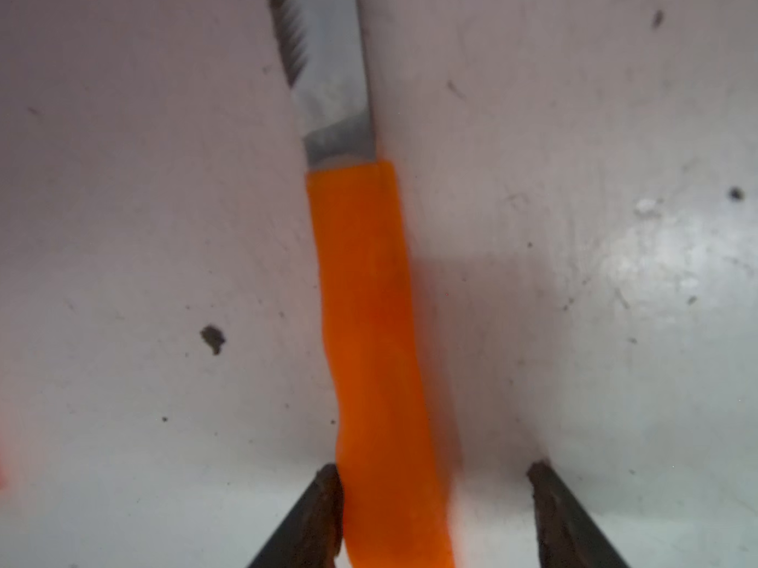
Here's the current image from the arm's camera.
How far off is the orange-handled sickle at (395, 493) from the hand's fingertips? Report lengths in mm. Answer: Approximately 15 mm.
